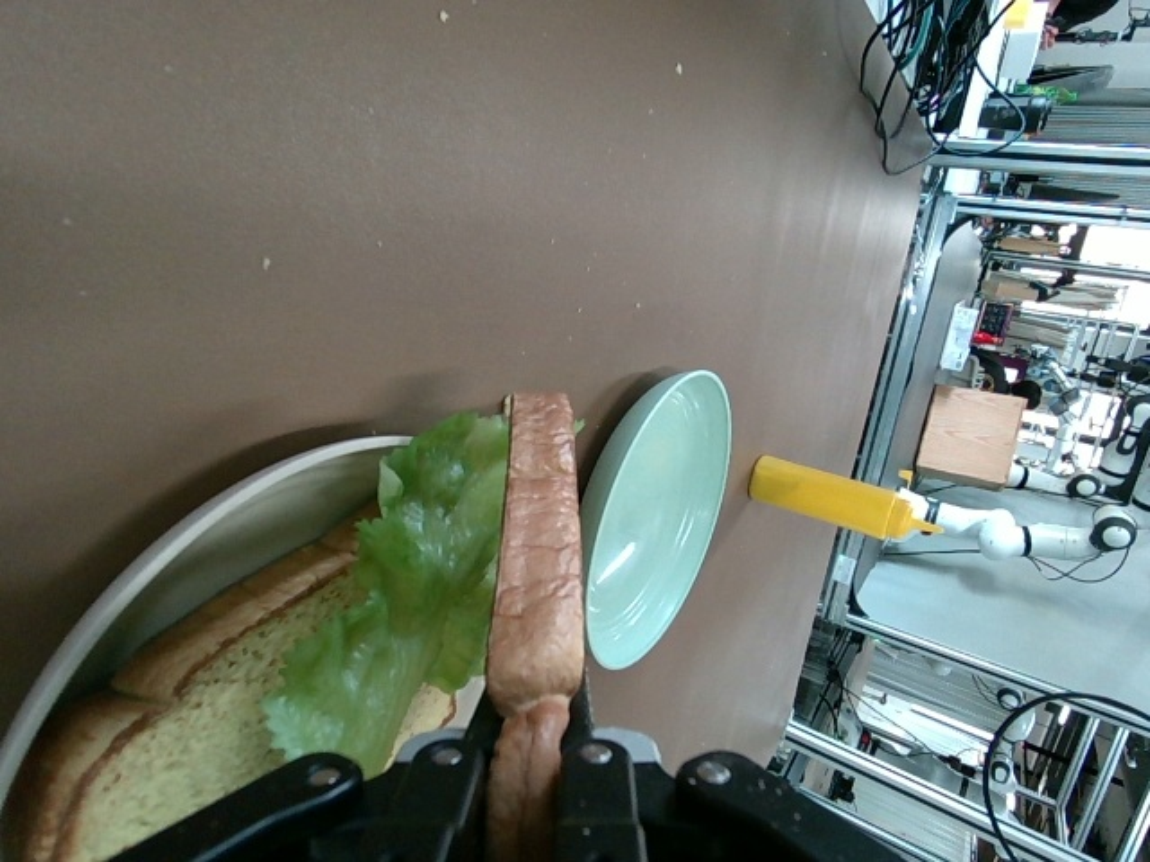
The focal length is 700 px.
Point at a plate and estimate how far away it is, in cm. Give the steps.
Location: (653, 498)
Edges: (603, 665), (690, 372)
Size in the image = √((690 − 603)² + (665 − 372)²) = 306 px
Actual size ≈ 18.8 cm
Distance from the camera = focal length × actual size / size in the image = 700 × 18.8 / 306 = 43.0 cm
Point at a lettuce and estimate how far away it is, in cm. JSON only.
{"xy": [424, 566], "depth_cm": 21.4}
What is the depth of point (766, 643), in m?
1.04
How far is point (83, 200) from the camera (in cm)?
15.5
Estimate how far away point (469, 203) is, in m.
0.26
